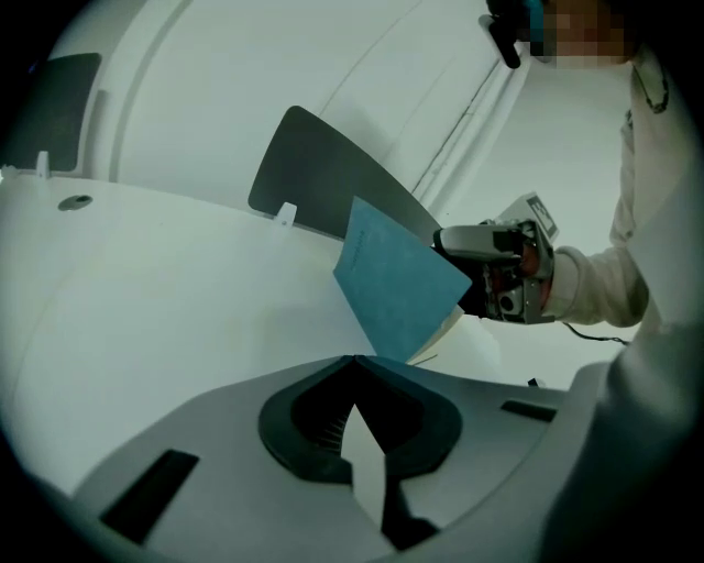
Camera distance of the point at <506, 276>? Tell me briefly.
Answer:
Roughly 15.8 centimetres.
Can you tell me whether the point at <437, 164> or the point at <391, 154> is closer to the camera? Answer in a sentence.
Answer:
I'd say the point at <391, 154>.
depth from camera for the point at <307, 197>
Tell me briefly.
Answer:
Roughly 37.9 centimetres from the viewpoint.
